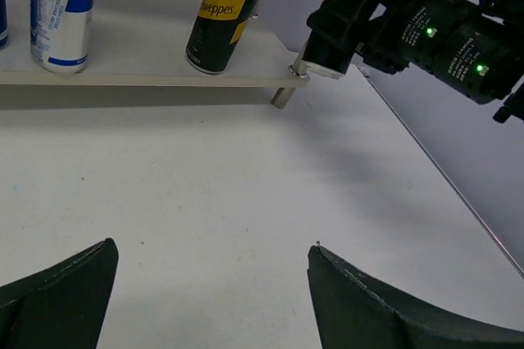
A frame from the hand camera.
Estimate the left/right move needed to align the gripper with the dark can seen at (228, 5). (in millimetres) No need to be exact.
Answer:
right 4
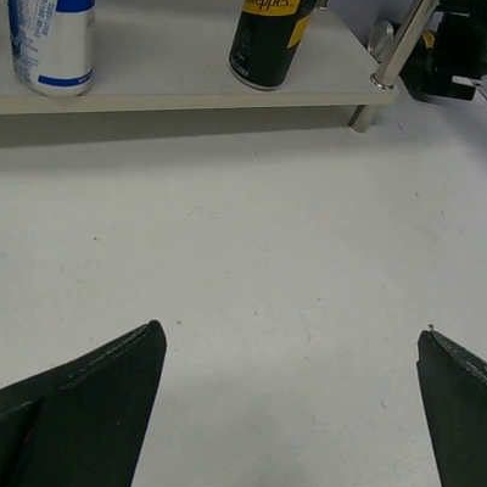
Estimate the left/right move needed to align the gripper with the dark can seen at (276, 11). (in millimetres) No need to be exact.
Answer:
left 24
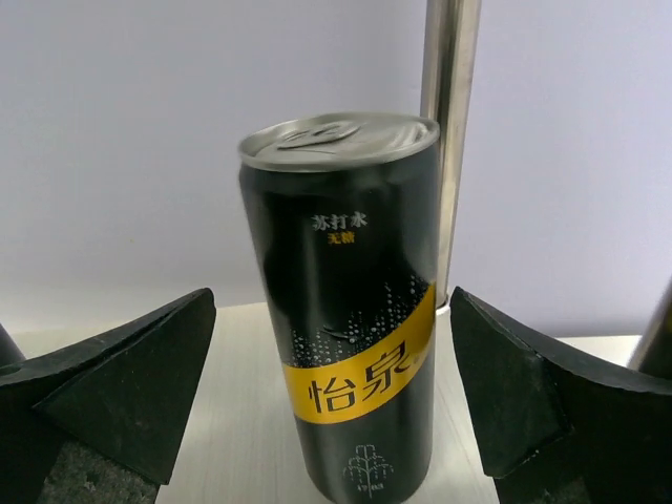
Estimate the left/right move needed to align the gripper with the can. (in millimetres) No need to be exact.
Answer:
right 4
